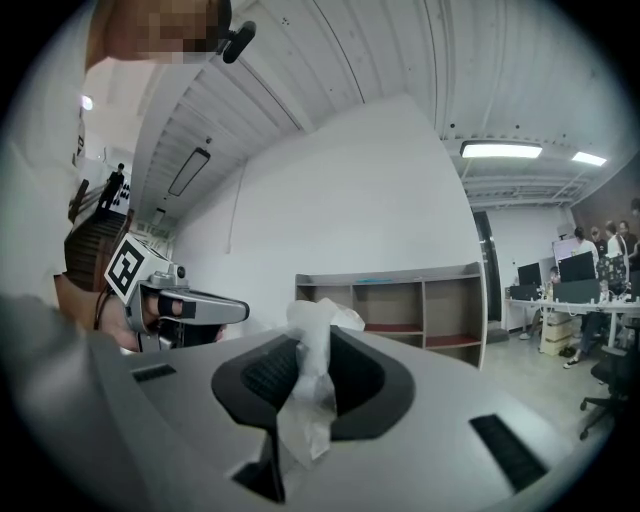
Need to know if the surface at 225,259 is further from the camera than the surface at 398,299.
Yes
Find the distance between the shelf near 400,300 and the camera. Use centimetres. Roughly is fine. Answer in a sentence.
The camera is 70 cm from the shelf near 400,300.
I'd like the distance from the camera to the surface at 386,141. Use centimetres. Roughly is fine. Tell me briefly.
90 cm, roughly.
